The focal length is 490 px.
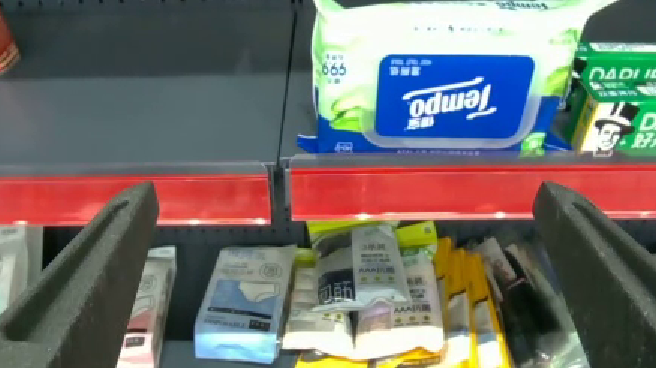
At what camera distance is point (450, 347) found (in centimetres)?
62.8

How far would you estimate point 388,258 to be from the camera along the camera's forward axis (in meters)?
0.690

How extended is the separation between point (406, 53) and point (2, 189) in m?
0.306

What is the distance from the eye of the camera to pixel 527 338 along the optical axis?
0.647m

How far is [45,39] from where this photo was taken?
0.530 metres

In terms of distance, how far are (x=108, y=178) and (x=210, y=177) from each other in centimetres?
7.6

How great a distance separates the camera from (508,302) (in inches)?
27.10

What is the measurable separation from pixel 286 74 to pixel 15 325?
0.410 m

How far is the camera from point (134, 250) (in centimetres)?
11.2

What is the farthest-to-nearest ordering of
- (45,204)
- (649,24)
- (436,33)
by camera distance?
1. (649,24)
2. (45,204)
3. (436,33)

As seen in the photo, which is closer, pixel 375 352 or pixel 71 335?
pixel 71 335

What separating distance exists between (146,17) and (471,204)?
43.0 centimetres

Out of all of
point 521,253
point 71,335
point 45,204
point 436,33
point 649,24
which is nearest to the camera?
point 71,335

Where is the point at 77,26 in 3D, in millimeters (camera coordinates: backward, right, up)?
(-556, -282, 177)

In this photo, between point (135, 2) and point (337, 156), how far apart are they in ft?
1.235

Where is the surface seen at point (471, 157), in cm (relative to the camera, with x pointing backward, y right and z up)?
(-33.8, 9.4, 1.7)

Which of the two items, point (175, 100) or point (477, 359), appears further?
point (477, 359)

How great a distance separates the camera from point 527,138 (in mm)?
335

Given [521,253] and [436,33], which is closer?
[436,33]

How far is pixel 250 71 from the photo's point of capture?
47.2cm

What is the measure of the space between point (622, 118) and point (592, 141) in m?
0.022

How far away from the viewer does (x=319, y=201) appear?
0.350 metres

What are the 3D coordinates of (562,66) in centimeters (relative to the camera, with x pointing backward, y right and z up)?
(-30.9, 14.0, 7.0)
